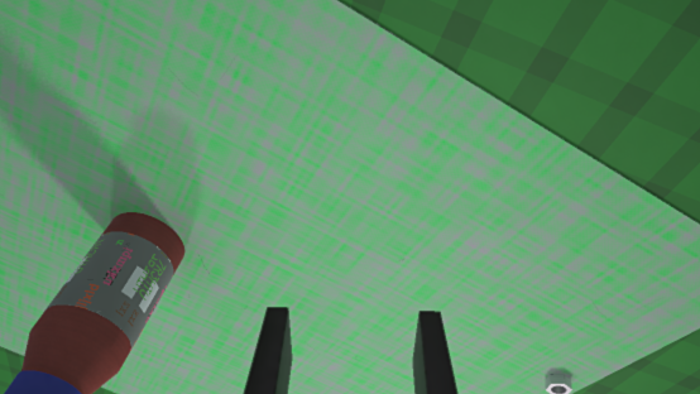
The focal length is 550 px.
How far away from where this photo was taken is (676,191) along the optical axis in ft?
0.734

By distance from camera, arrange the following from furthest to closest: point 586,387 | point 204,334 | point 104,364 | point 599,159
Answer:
point 204,334, point 586,387, point 104,364, point 599,159

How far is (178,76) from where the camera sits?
0.234 m

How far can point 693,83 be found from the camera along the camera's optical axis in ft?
0.635

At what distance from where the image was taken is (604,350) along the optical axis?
11.73 inches

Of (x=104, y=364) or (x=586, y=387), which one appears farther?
(x=586, y=387)

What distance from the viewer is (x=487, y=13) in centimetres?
19.2

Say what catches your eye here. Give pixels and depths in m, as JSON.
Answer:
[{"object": "bottle", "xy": [92, 321], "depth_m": 0.249}, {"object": "nut", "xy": [559, 384], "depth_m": 0.315}]

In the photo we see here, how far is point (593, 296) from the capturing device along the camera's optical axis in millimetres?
272

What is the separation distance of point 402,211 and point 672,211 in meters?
0.115

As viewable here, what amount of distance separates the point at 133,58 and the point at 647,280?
25.2 centimetres

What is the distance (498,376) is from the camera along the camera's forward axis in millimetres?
334

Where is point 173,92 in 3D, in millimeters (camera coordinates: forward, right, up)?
(240, -76, 45)

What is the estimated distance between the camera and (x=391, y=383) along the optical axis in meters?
0.362

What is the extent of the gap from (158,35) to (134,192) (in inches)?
3.77

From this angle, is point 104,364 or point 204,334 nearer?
point 104,364

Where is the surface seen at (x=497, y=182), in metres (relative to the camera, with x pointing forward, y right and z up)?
(0.238, 0.064, 0.006)

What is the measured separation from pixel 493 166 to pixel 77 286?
0.646 ft
